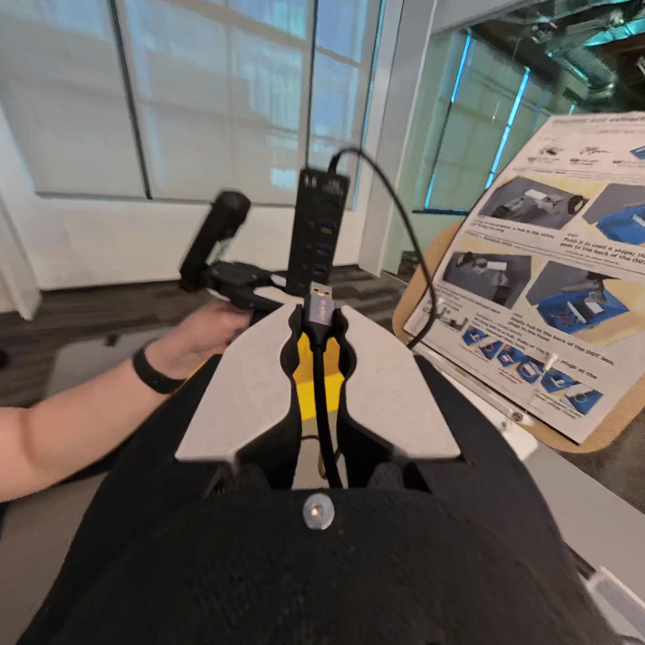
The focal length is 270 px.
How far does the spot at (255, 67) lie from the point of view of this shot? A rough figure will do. Around 8ft
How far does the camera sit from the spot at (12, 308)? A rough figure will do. Around 7ft
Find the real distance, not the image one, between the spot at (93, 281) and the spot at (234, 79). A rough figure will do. Around 7ft
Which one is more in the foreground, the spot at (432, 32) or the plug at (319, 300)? The plug at (319, 300)
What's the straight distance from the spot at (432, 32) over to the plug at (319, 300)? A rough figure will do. Around 13ft
